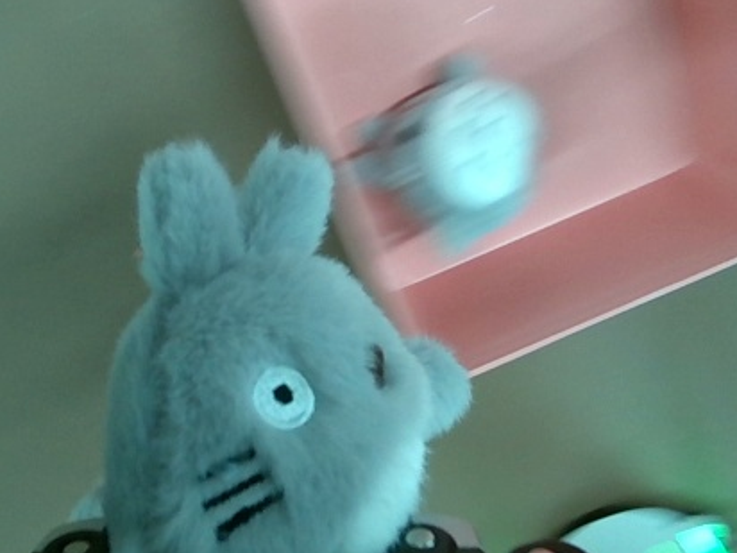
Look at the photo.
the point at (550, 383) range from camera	21.4 inches
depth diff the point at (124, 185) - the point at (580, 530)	-8.1 inches
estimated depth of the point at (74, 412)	18.5 inches
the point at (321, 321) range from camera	4.6 inches
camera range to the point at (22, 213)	15.8 inches
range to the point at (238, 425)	4.1 inches
